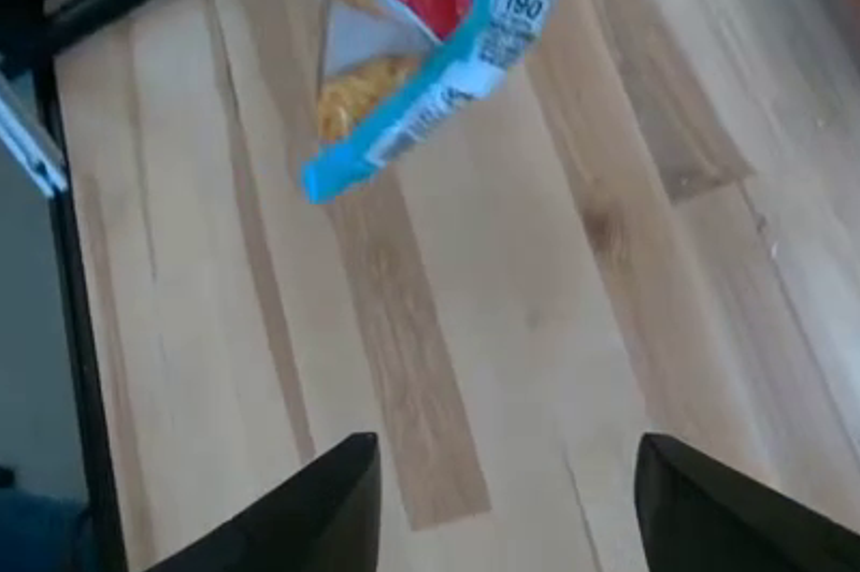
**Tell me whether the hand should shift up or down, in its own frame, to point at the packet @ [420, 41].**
up

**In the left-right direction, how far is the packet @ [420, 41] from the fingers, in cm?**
1.7 centimeters left

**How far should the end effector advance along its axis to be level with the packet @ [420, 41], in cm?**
11.7 centimeters

